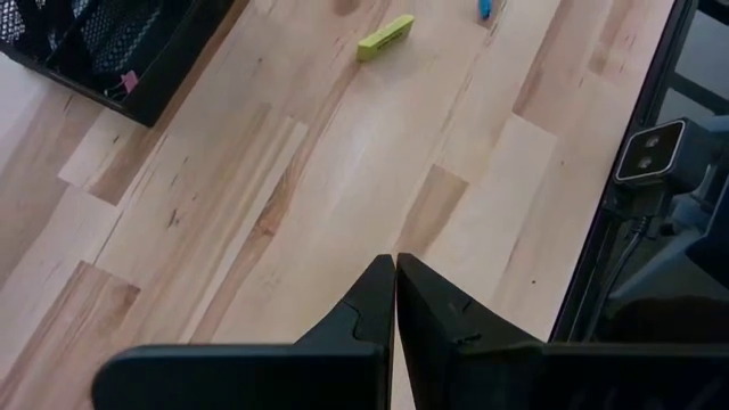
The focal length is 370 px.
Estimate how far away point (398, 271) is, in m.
0.094
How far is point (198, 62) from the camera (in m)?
0.271
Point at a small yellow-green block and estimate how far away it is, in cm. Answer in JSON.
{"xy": [393, 33], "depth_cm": 27.6}
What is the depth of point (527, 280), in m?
0.275
